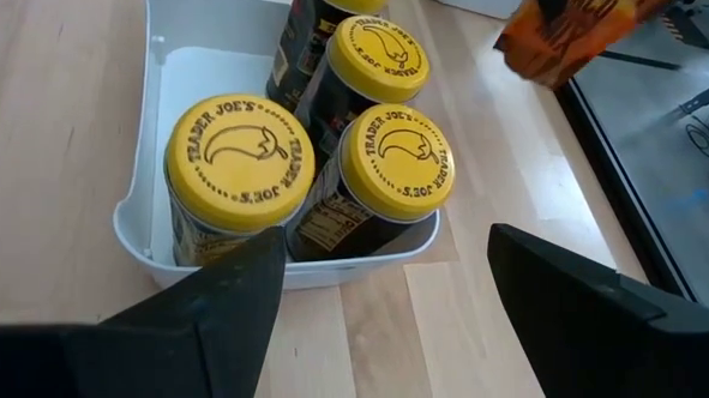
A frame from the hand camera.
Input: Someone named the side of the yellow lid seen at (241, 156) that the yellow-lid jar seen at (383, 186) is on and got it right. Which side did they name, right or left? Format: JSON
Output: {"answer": "right"}
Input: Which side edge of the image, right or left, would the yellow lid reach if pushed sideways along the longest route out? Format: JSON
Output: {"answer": "right"}
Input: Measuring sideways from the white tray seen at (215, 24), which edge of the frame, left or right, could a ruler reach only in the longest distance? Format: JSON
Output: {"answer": "right"}
